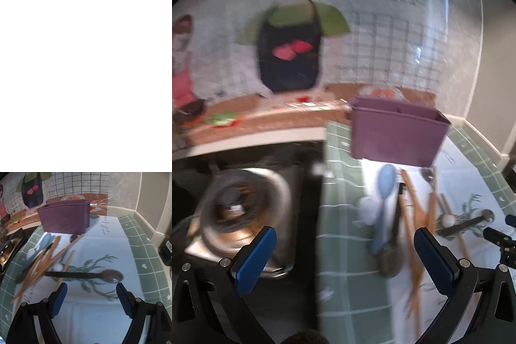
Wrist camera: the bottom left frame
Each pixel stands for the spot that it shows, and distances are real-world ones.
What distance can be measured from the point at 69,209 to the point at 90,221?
13.7 centimetres

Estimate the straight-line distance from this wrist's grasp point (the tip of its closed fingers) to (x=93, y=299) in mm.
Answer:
32

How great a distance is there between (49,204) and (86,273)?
31.5 cm

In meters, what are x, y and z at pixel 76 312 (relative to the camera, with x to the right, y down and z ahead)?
(-0.019, 0.094, 0.117)

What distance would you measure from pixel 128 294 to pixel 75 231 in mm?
229

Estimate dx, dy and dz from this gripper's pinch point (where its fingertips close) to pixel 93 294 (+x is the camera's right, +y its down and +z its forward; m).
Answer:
(0.003, 0.025, 0.011)

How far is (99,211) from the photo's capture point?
33.7 centimetres

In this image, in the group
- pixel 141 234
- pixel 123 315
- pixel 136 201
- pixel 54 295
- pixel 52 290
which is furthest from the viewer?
pixel 136 201

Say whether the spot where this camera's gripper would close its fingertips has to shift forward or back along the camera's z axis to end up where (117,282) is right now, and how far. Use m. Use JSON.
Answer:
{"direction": "forward", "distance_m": 0.024}

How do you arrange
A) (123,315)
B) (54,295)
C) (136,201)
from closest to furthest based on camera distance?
(54,295), (123,315), (136,201)

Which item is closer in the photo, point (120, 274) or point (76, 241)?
point (120, 274)

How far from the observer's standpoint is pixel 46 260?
7.68 inches

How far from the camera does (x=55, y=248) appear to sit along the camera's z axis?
0.224m

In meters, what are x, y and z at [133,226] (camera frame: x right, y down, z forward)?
(0.184, -0.127, 0.259)

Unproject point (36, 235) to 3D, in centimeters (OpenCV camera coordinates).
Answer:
(-19.8, -9.0, 27.0)

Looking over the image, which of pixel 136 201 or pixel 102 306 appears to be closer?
pixel 102 306

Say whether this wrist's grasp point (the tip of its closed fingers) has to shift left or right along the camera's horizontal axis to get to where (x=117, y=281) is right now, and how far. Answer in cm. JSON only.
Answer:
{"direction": "right", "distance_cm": 5.3}

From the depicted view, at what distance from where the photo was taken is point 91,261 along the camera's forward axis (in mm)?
189

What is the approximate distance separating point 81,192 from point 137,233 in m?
0.299

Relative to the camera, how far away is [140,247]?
20.1cm

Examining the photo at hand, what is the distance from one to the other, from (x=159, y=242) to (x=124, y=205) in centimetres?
23.9

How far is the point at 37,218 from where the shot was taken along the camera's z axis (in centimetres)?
38.1

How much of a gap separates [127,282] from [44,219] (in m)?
0.315

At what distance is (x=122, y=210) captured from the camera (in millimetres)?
313

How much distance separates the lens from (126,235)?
0.804ft

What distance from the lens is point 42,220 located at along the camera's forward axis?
9.71 inches

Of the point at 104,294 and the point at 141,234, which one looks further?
the point at 141,234
